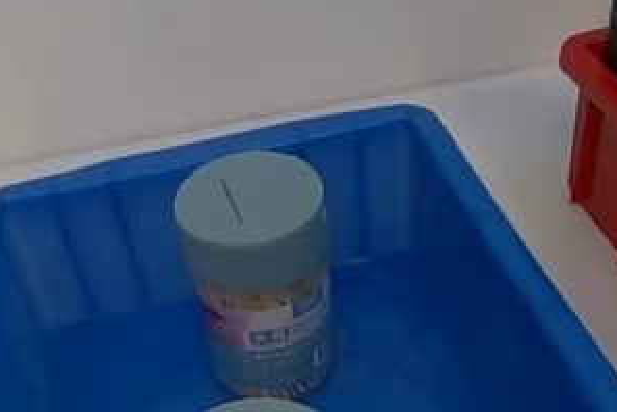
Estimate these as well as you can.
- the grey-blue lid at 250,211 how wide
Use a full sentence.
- Side to side, the width of the grey-blue lid at 250,211 is about 4.5 centimeters.
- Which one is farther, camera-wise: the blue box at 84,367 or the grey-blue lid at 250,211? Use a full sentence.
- Of the blue box at 84,367 and the grey-blue lid at 250,211, the one farther from the camera is the blue box.
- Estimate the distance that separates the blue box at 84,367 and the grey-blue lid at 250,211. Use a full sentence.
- The blue box at 84,367 and the grey-blue lid at 250,211 are 11.2 centimeters apart.
